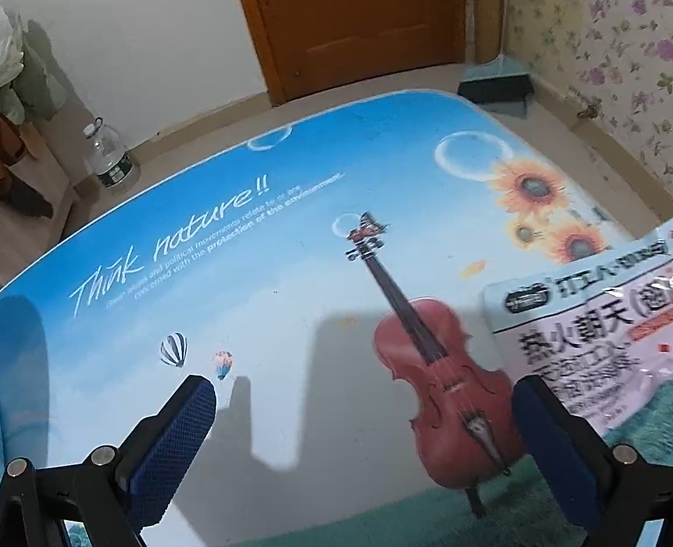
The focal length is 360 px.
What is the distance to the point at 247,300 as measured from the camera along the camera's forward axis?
16.4 cm

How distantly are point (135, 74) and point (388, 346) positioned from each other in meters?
1.483

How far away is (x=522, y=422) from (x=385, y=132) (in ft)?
0.635

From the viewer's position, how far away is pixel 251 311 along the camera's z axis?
0.524 feet

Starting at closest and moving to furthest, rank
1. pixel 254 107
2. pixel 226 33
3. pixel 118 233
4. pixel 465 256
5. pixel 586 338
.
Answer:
pixel 586 338, pixel 465 256, pixel 118 233, pixel 226 33, pixel 254 107

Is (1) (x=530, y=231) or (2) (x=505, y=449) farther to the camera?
(1) (x=530, y=231)

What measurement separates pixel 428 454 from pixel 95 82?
5.172 ft

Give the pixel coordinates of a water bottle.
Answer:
(111,159)

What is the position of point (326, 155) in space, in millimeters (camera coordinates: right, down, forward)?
(-7, -74, 219)

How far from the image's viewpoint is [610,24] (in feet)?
2.061

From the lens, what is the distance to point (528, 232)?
0.155 m

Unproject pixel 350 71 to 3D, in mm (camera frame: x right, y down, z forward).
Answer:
(45, -854, 1347)

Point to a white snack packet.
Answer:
(614, 322)

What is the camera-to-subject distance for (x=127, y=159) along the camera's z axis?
1.231 m

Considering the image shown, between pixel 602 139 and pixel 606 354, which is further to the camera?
pixel 602 139

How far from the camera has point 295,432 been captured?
0.123 meters

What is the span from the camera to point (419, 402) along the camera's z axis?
12.1cm

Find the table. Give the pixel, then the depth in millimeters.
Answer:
(259, 252), 180 millimeters

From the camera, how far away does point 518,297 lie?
13.7 cm

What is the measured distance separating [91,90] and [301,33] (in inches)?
34.49
